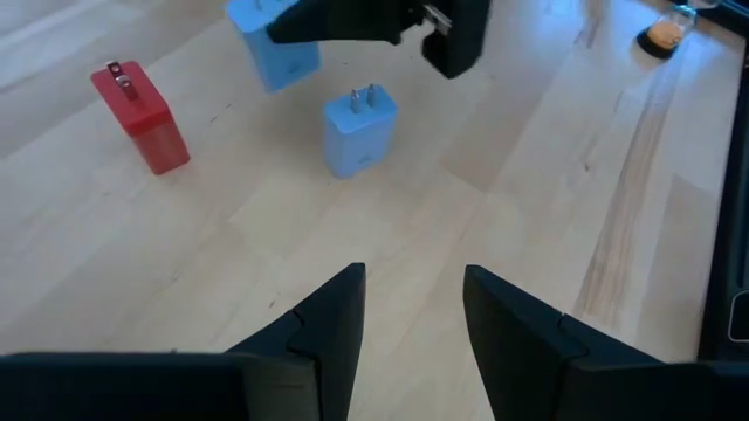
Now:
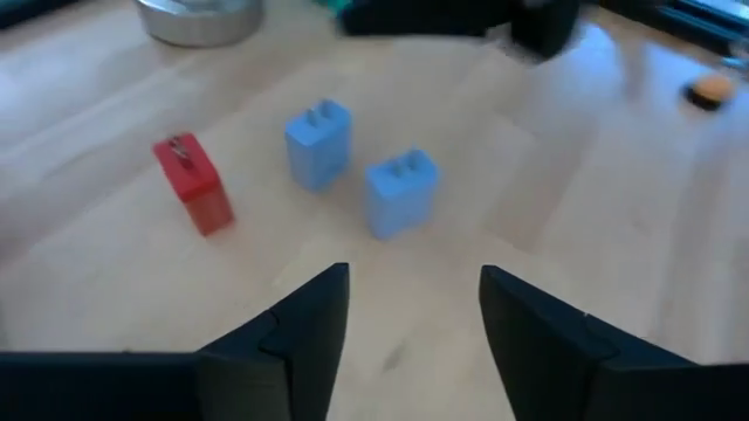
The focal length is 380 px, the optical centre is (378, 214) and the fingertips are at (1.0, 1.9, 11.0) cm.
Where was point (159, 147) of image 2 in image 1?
[99, 76]
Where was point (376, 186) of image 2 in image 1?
[335, 124]
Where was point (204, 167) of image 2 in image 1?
[150, 98]
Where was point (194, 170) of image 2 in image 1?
[138, 101]
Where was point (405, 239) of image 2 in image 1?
[365, 177]
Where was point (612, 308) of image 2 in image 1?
[555, 258]
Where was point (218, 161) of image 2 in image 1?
[167, 92]
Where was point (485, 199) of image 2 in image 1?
[444, 139]
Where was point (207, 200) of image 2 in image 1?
[157, 135]
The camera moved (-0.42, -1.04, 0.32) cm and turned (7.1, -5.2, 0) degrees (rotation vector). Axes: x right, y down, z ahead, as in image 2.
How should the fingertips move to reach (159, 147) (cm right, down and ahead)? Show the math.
Match in image 1: (99, 76)
Lens distortion: small, but there's too little parallax to triangulate reliably
Estimated depth ≈ 24.1 cm
Right of the camera = (x − centre x) × depth ÷ focal length = (159 − 378) × 24.1 ÷ 380 = -13.9 cm
Down from the camera = (y − centre y) × depth ÷ focal length = (147 − 214) × 24.1 ÷ 380 = -4.2 cm
From the fingertips = (right, down, depth) − fingertips = (-13.9, -4.2, 24.1) − (1.0, 1.9, 11.0) = (-14.9, -6.1, 13.1) cm
If I closed now, would that point be between the fingertips? no
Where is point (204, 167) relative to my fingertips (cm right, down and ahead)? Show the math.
Match in image 1: (150, 98)
Lens distortion: small, but there's too little parallax to triangulate reliably
Estimated depth ≈ 23.8 cm
Right of the camera = (x − centre x) × depth ÷ focal length = (204 − 378) × 23.8 ÷ 380 = -10.9 cm
Down from the camera = (y − centre y) × depth ÷ focal length = (167 − 214) × 23.8 ÷ 380 = -2.9 cm
From the fingertips = (right, down, depth) − fingertips = (-10.9, -2.9, 23.8) − (1.0, 1.9, 11.0) = (-11.9, -4.8, 12.8) cm
If I closed now, would that point be between the fingertips? no
